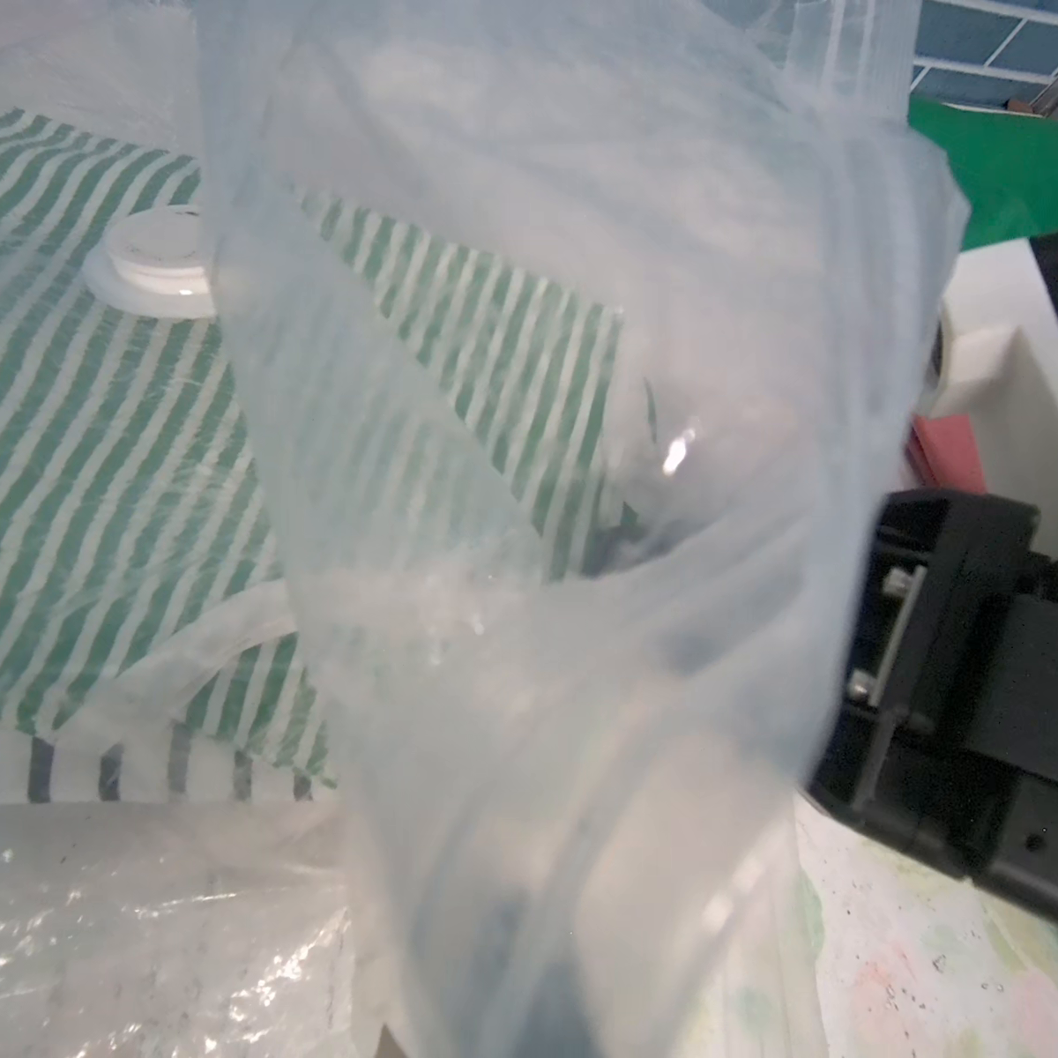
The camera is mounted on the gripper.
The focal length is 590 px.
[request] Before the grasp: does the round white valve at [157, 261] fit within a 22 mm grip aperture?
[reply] No.
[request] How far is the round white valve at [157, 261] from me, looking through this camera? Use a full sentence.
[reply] In camera coordinates, the round white valve at [157, 261] has a depth of 0.228 m.
